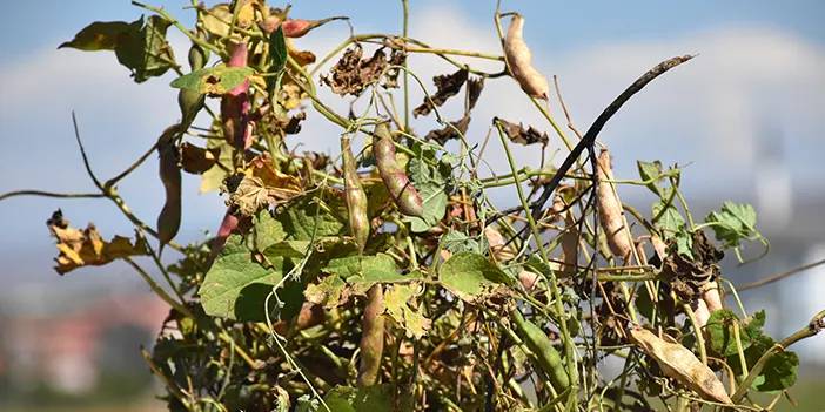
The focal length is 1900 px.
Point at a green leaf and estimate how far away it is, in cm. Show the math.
Location: (131, 45)
Endpoints: (60, 45), (173, 53)
Apparent size = √((173 - 60)² + (53 - 45)²) = 113 px
Real size ≈ 11.3 cm
Distance from the camera = focal length × real size / apparent size = 1900 × 11.3 / 113 = 190.0 cm
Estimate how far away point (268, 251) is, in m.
1.64
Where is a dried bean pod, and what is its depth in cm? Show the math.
Location: (169, 184)
Endpoints: (168, 242), (170, 126)
Apparent size = √((170 - 168)² + (242 - 126)²) = 116 px
Real size ≈ 11.4 cm
Distance from the camera = focal length × real size / apparent size = 1900 × 11.4 / 116 = 186.7 cm
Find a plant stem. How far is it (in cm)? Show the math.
Location: (552, 277)
Endpoints: (498, 122), (574, 397)
Apparent size = √((574 - 498)² + (397 - 122)²) = 285 px
Real size ≈ 23.5 cm
Distance from the camera = focal length × real size / apparent size = 1900 × 23.5 / 285 = 156.7 cm
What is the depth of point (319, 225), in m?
1.68
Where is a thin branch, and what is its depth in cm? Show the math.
Location: (601, 125)
Endpoints: (531, 207), (683, 55)
Apparent size = √((683 - 531)² + (207 - 55)²) = 215 px
Real size ≈ 17.4 cm
Distance from the camera = focal length × real size / apparent size = 1900 × 17.4 / 215 = 153.8 cm
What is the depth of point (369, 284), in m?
1.53
